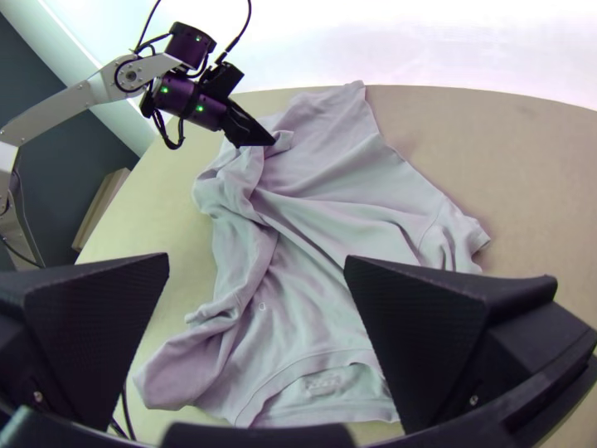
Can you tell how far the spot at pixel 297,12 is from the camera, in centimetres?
Maybe 42.6 centimetres.
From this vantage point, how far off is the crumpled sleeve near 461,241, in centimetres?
28.9 centimetres or so.
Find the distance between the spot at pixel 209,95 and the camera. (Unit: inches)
I'd say 14.1 inches.
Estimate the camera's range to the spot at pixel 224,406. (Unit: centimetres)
Around 30.1 centimetres.
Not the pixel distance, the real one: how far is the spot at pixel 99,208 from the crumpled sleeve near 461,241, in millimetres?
About 1558 millimetres apart.
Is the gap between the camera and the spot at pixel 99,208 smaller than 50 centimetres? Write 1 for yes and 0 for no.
0
